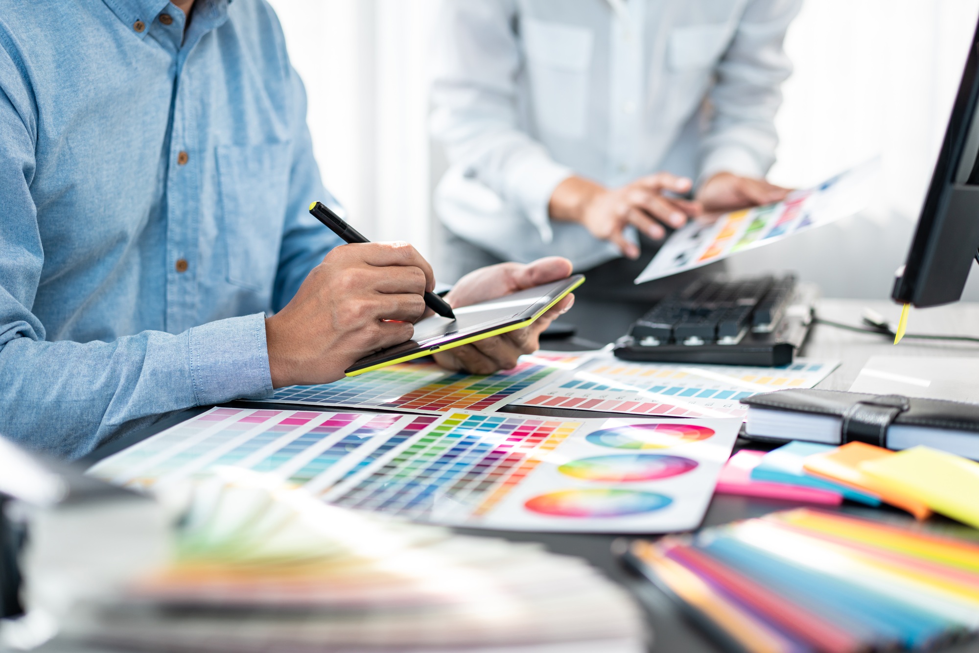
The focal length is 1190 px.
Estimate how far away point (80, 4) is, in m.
0.991
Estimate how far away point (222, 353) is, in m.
0.896
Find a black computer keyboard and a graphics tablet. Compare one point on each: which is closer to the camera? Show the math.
Black computer keyboard: at (724, 323), depth ≈ 103.5 cm
Graphics tablet: at (472, 323), depth ≈ 91.6 cm
Depths: 91.6 < 103.5
Answer: graphics tablet
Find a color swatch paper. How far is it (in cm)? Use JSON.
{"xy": [456, 467], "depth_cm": 75.3}
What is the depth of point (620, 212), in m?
1.329
